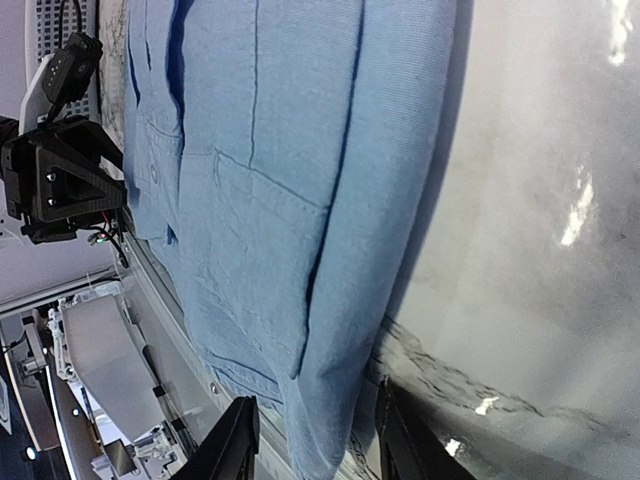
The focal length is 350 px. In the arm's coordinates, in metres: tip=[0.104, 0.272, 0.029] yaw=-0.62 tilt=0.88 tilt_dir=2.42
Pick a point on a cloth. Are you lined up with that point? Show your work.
Cloth: pixel (281, 117)
Where the gripper would land if lowered vertically: (322, 407)
Error right in the picture ~ -0.020 m
Error up in the picture ~ 0.080 m
Picture right, in the arm's axes = (cos(yaw), sin(yaw)) = (cos(-0.62), sin(-0.62)) = (0.814, -0.581)
Picture up, in the arm's axes = (-sin(yaw), cos(yaw)) = (0.581, 0.814)
Move = error right * picture right + error up * picture up = -0.020 * (0.814, -0.581) + 0.080 * (0.581, 0.814) = (0.030, 0.077) m
New position = tip + move = (0.104, 0.272) + (0.030, 0.077) = (0.134, 0.349) m
Distance to move = sqrt(0.030**2 + 0.077**2) = 0.083 m
Lined up (within 0.02 m)? 0.083 >= 0.02, so no
